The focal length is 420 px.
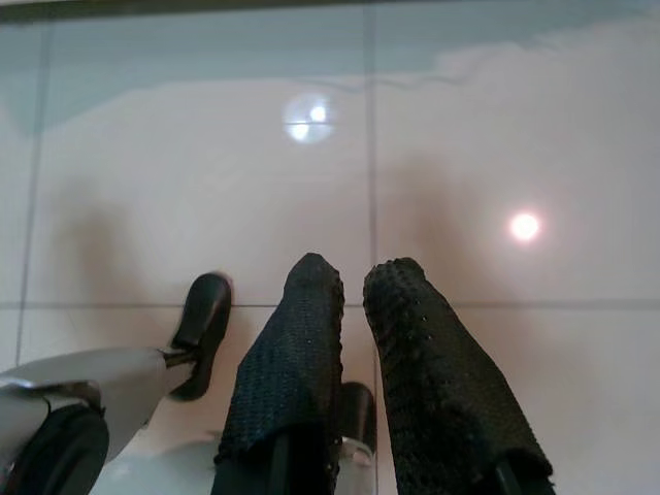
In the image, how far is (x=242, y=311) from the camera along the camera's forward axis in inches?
25.20

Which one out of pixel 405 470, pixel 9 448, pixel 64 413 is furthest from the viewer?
pixel 64 413

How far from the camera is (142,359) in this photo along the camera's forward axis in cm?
40.1

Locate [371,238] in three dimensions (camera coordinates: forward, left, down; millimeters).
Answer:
(635, -67, -5)

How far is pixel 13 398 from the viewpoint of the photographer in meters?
0.272

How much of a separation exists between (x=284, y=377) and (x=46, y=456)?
0.302 metres

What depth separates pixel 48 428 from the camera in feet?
0.911

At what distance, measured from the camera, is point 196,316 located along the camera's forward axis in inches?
23.07

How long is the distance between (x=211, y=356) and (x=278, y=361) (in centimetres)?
57.6

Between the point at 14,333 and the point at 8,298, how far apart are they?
0.060 meters

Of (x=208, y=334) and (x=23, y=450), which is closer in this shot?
(x=23, y=450)

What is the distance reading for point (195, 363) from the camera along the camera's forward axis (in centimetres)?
56.5

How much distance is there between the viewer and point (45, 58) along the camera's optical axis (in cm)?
75.6

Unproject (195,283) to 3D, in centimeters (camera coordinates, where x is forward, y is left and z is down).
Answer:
(61.8, 20.1, 6.2)

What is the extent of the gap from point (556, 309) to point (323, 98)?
48.6cm

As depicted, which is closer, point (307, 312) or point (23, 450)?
point (307, 312)

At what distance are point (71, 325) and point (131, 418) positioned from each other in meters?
0.376

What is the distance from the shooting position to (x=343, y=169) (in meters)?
0.652

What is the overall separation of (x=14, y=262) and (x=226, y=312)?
386 millimetres

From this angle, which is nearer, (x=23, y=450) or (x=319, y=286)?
(x=319, y=286)

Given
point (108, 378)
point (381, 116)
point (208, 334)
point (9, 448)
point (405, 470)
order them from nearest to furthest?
point (405, 470)
point (9, 448)
point (108, 378)
point (208, 334)
point (381, 116)

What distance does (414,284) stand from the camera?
0.083m

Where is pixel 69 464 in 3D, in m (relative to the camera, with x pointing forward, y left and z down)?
(0.281, 0.178, 0.154)
